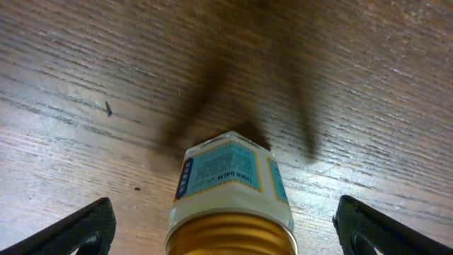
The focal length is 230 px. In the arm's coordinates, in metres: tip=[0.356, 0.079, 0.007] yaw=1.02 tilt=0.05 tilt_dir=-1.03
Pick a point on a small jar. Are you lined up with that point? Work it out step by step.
Small jar: at (231, 217)
Going straight down, the gripper lands at: (225, 179)
Offset right in the picture ≈ 0.003 m
Offset up in the picture ≈ 0.025 m (as if seen from straight overhead; perspective puts the point's pixel below the landing spot)
Picture right, in the arm's axes = (cos(yaw), sin(yaw)) = (cos(1.02), sin(1.02)) = (0.523, 0.852)
Picture up, in the arm's axes = (-sin(yaw), cos(yaw)) = (-0.852, 0.523)
Move = offset right * picture right + offset up * picture up = 0.003 * (0.523, 0.852) + 0.025 * (-0.852, 0.523) = (-0.020, 0.016) m
Target = tip + move = (0.356, 0.079) + (-0.020, 0.016) = (0.336, 0.095) m
Length of the move = sqrt((-0.020)^2 + 0.016^2) = 0.026 m
Lined up (within 0.02 m)? 0.026 >= 0.02, so no
